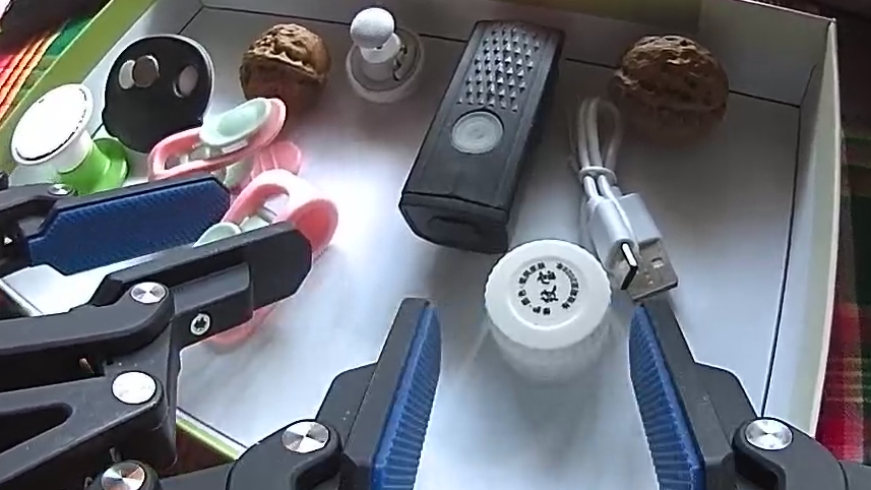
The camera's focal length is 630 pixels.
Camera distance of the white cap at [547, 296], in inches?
5.1 inches
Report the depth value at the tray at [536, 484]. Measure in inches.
4.8 inches
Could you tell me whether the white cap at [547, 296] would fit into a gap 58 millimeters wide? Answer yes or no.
yes
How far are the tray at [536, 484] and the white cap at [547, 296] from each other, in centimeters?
4.2 centimeters
